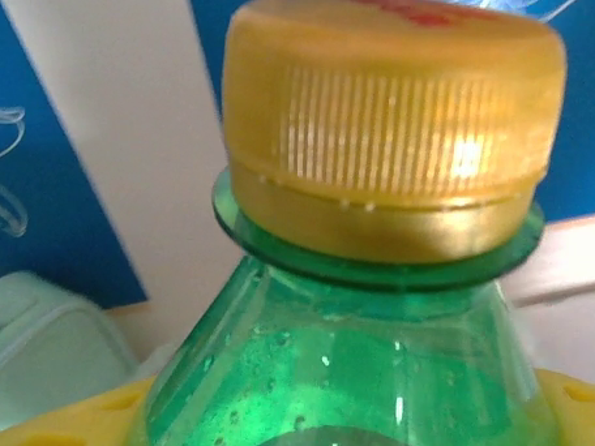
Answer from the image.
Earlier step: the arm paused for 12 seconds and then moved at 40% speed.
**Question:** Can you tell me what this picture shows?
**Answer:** It is a close-up of a green plastic bottle with a golden-yellow cap, with yellow gripper fingers at the lower edges and a blue and white background.

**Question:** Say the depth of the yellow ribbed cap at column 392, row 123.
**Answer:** about 6.6 centimeters

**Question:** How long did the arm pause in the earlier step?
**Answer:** 12 seconds

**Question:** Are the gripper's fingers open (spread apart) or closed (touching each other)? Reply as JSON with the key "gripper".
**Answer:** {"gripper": "open"}

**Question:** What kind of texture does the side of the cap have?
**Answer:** The side of the cap has fine vertical ridges.

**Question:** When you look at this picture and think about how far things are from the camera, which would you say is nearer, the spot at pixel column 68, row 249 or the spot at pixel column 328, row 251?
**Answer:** the spot at pixel column 328, row 251

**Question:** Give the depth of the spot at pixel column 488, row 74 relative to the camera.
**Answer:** about 6.6 centimeters

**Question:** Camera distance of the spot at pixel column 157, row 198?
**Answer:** about 49.1 centimeters

